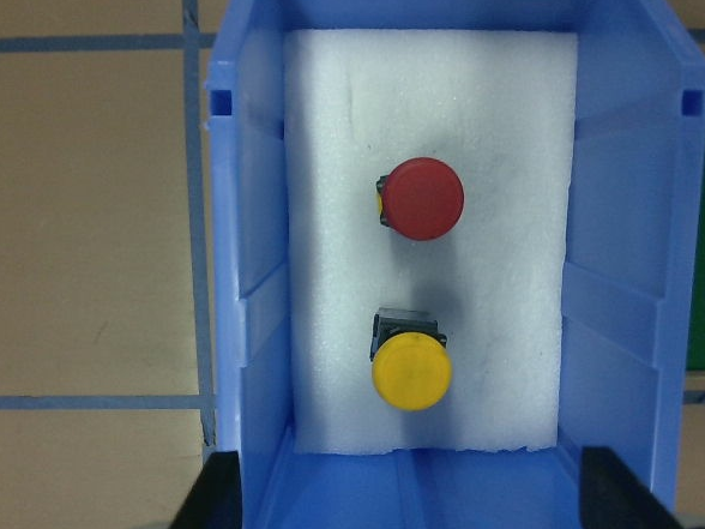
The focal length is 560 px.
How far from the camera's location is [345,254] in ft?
1.103

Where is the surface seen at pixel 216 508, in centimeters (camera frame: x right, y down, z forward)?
(-3.0, 5.4, 12.3)

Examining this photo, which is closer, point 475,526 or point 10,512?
point 475,526

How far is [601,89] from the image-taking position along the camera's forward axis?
0.292 m

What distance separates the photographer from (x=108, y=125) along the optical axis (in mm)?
360

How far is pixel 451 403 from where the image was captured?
348 millimetres

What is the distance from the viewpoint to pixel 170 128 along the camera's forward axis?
0.360m

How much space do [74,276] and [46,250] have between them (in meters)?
0.025

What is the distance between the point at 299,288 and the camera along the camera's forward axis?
33.9 cm

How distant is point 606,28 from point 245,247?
217 mm

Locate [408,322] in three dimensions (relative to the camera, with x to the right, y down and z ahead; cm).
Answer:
(3.1, 3.2, 31.0)

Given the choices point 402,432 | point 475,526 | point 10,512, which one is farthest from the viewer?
point 10,512

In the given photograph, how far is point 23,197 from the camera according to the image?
0.367 meters

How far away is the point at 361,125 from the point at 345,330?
0.406 ft

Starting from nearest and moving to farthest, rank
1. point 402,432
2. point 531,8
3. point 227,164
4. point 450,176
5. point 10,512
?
point 227,164
point 450,176
point 531,8
point 402,432
point 10,512

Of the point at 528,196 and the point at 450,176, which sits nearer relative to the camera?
the point at 450,176

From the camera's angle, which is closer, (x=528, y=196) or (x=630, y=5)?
(x=630, y=5)

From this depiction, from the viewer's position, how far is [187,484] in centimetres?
39.1

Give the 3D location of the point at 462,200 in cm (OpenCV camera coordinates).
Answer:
(5.1, -2.9, 25.6)

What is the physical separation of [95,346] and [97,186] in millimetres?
107

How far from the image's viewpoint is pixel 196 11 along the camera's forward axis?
351 mm

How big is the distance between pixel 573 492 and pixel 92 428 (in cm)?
31.4

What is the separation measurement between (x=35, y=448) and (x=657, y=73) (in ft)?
1.433
